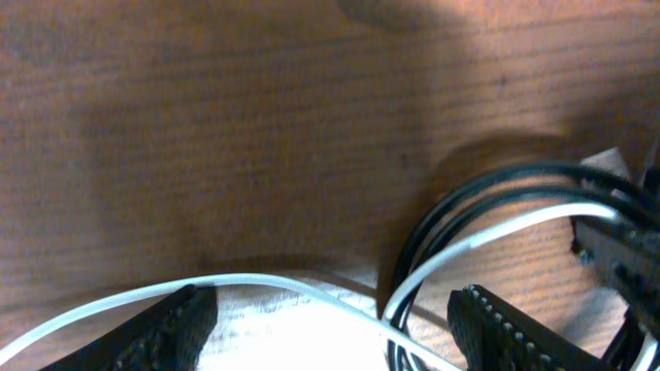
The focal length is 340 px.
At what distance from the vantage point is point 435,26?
0.305ft

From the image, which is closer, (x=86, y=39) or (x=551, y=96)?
(x=86, y=39)

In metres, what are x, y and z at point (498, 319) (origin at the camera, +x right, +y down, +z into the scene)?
(0.037, 0.030, 0.074)

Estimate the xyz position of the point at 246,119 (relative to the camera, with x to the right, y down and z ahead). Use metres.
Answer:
(-0.023, -0.018, 0.089)

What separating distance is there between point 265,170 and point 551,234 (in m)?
0.096

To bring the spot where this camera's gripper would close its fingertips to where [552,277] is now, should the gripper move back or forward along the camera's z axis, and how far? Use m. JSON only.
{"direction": "forward", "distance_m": 0.020}

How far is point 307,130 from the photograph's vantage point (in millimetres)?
92

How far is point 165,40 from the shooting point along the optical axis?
0.269 ft

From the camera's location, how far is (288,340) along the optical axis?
0.103 m

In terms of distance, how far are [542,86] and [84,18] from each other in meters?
0.126

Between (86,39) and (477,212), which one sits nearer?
(86,39)

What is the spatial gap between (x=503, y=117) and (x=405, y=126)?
0.032 m

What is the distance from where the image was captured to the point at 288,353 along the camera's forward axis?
0.103 metres

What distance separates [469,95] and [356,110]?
0.035m

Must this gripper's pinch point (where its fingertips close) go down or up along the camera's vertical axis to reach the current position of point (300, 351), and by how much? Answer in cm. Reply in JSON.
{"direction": "down", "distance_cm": 1.8}

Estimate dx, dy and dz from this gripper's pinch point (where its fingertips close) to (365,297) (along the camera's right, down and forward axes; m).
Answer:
(0.011, 0.001, 0.009)

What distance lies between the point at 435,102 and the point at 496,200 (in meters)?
0.037

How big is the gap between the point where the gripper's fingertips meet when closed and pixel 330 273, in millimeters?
9

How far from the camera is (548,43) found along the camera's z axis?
3.92 inches

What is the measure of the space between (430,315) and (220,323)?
0.066 meters

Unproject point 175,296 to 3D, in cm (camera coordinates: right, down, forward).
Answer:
(-3.9, 2.7, 8.3)

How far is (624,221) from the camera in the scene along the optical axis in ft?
0.342

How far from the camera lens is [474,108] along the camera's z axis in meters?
0.099

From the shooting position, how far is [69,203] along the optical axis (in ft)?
0.279
